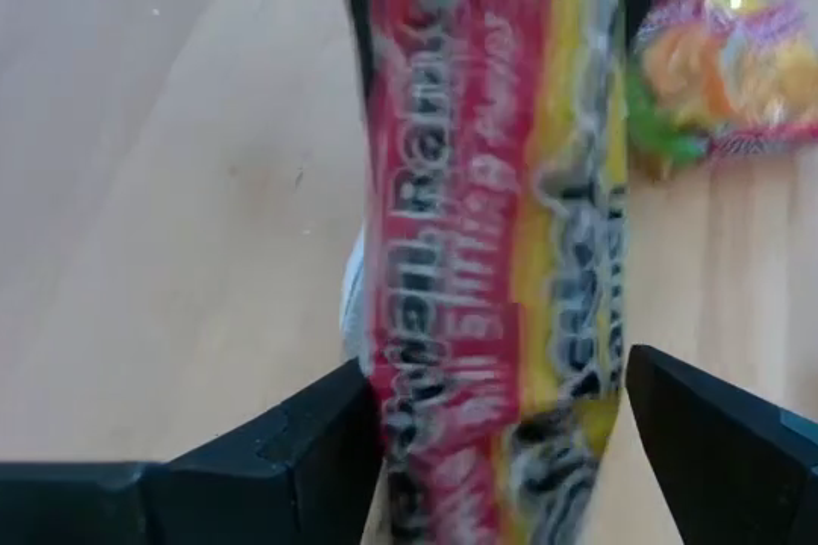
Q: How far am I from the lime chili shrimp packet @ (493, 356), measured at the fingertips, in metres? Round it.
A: 0.03 m away.
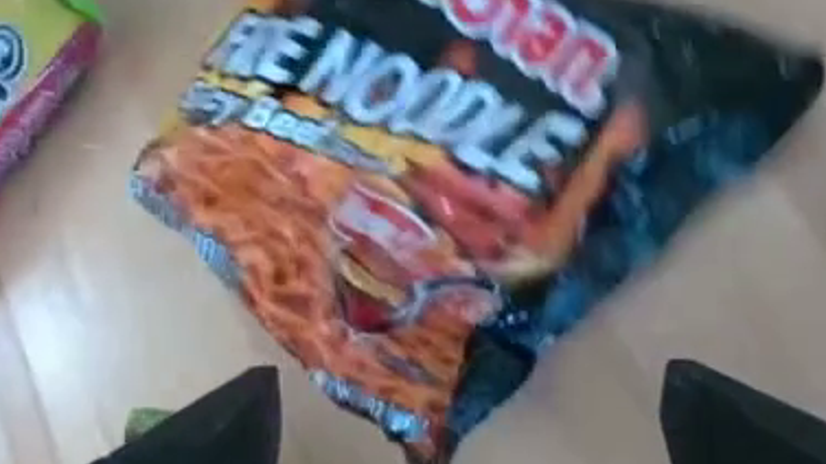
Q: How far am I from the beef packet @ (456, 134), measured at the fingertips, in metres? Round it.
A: 0.06 m away.
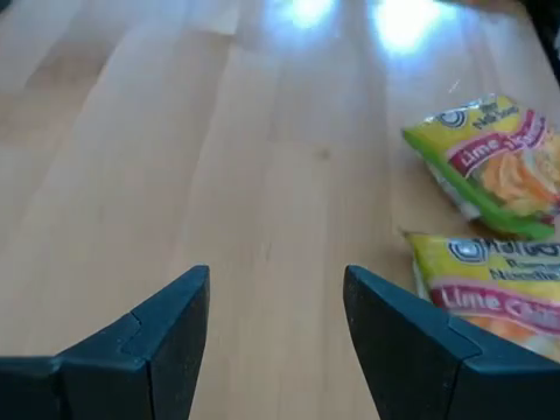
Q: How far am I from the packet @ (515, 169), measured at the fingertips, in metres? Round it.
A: 0.23 m away.
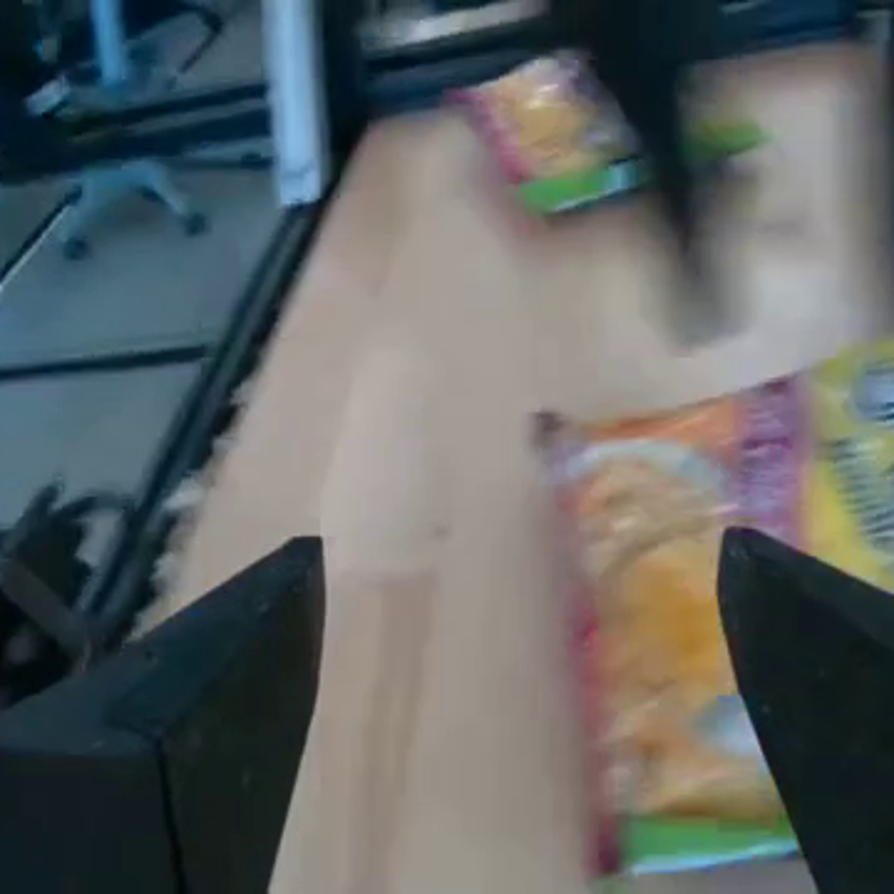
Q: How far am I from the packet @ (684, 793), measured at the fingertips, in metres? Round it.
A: 0.07 m away.
